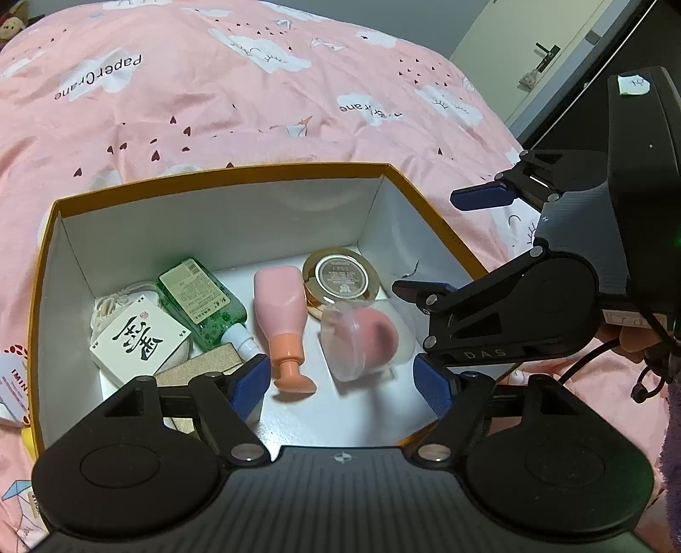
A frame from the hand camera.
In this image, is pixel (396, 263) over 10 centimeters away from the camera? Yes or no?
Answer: Yes.
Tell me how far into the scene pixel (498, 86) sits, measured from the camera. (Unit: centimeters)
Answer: 172.2
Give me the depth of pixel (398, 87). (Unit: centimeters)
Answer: 70.8
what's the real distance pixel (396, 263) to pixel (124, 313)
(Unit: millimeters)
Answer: 250
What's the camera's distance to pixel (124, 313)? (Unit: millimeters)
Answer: 204
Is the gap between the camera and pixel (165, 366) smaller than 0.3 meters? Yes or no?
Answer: Yes.
